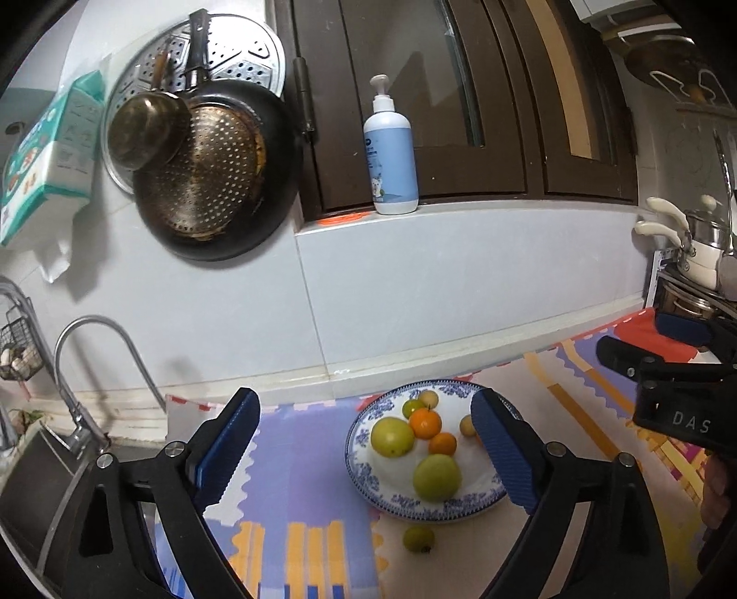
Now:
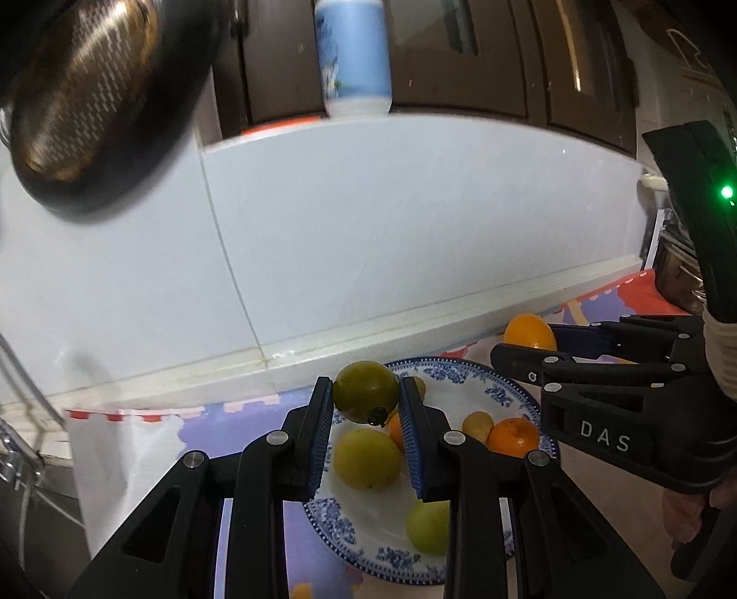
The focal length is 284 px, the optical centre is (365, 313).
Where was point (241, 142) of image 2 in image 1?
[320, 229]
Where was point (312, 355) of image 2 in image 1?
[362, 373]
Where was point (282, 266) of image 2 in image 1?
[346, 312]
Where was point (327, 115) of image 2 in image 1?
[376, 211]
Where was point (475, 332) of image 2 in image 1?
[479, 363]
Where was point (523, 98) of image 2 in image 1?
[522, 176]
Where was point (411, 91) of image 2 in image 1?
[434, 185]
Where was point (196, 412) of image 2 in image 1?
[271, 409]
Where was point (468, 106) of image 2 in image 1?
[477, 191]
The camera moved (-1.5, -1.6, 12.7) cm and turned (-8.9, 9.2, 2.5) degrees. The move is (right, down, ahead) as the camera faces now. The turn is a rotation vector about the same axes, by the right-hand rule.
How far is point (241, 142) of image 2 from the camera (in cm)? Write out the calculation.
In image 1: (320, 229)
Lens distortion: too large to triangulate
Estimated depth ≈ 16.4 cm
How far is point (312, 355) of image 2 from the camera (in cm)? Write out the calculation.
In image 1: (362, 373)
Lens distortion: small
Corrected for the turn = (362, 373) rotated by (8.9, -9.2, -2.5) degrees = (318, 330)
Shift in y = 330 - 355 = -25 px
Pixels from centre = 330 - 313 = 17 px
Depth = (focal length × move down - pixels from centre × move ahead) / shift = (284 × (-1.6) - 17 × 12.7) / (-25) = (-454.4 - 215.9) / (-25) = -670.3 / (-25) = 26.8 cm
